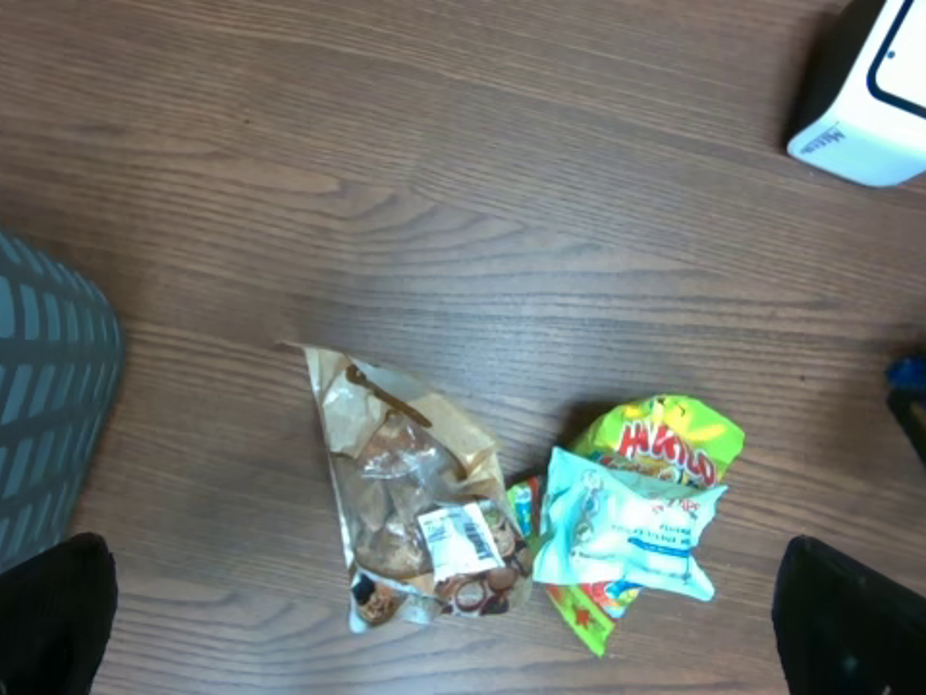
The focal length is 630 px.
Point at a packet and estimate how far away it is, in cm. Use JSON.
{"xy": [436, 547], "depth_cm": 36.8}
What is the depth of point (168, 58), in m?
0.42
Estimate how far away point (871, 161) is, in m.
0.43
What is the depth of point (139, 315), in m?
0.41
